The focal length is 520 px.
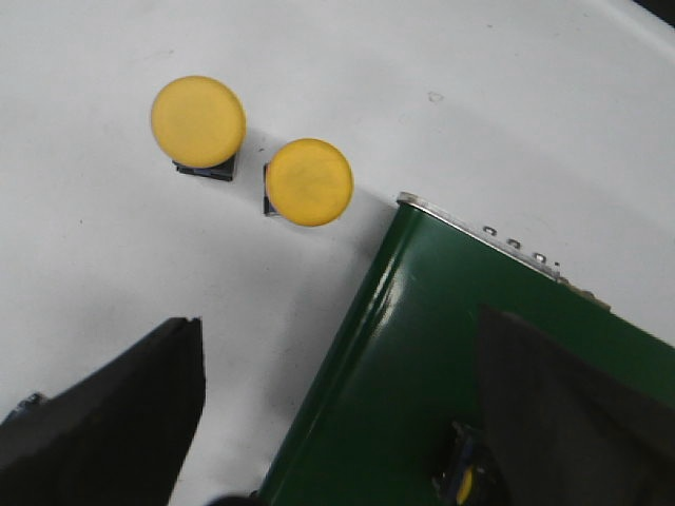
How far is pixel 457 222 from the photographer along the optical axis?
0.237m

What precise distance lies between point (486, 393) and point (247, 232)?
19.8 cm

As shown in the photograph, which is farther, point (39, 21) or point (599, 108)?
point (599, 108)

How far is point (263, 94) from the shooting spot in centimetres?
29.4

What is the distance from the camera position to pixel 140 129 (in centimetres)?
28.4

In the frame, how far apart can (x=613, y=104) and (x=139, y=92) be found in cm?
28.0

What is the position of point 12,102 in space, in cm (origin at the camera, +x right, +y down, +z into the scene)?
(-17.1, -6.8, 27.6)

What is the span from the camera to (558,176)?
0.319m

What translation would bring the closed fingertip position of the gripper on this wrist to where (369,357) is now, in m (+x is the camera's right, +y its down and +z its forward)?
(0.015, 0.023, 0.117)

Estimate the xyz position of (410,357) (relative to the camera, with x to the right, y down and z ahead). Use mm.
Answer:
(33, 57, 236)

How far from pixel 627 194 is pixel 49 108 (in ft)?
1.110

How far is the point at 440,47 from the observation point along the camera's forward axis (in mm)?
308

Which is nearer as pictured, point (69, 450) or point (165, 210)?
point (69, 450)

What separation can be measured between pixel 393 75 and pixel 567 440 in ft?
0.837

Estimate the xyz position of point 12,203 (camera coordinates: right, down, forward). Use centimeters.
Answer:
(-17.1, -1.5, 27.5)

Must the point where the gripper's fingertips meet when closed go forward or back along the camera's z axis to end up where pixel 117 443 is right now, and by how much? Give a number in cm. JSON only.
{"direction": "back", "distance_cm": 3.9}

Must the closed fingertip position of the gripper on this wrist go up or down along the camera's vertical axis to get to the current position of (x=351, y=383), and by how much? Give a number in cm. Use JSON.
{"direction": "down", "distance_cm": 3.4}

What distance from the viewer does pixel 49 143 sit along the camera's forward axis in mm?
278

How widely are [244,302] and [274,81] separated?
12.5 cm

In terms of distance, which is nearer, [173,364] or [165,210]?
[173,364]

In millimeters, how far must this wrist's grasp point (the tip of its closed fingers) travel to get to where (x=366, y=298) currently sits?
121

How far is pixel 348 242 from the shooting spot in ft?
0.983

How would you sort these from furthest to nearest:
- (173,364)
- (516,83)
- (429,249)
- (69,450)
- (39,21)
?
(516,83), (39,21), (429,249), (173,364), (69,450)

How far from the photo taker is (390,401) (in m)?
0.235

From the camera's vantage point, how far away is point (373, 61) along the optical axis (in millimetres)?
302

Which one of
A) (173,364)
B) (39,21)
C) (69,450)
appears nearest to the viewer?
(69,450)
